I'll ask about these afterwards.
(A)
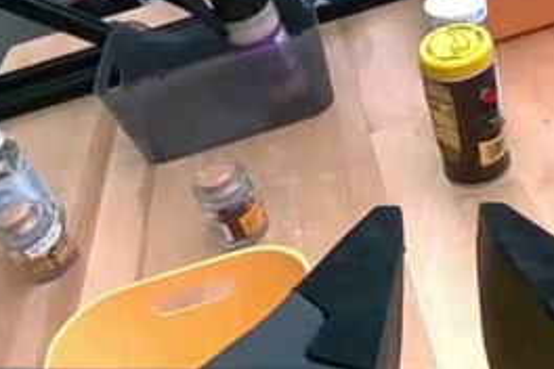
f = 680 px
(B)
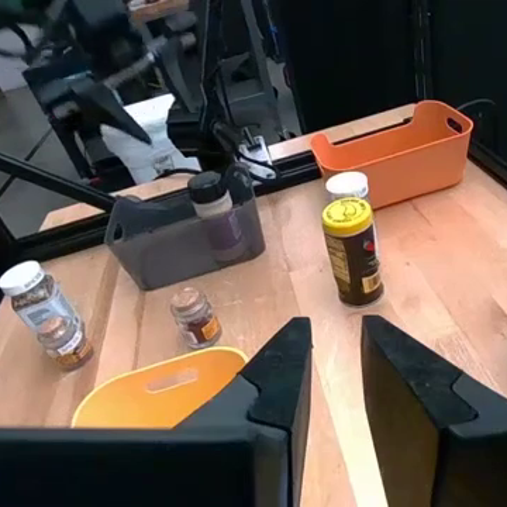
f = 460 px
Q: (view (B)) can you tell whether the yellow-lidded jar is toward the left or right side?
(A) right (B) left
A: (A)
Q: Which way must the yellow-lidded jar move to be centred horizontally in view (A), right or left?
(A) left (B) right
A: (A)
